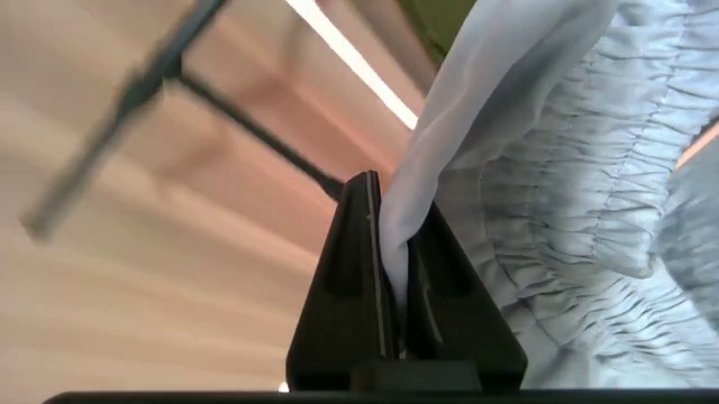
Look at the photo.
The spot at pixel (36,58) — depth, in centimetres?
about 51.1 cm
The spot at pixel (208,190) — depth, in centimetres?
about 72.5 cm
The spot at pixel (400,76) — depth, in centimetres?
about 68.3 cm
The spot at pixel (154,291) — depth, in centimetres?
about 87.8 cm
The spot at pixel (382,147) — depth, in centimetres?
about 83.5 cm
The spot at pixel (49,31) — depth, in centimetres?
about 49.3 cm
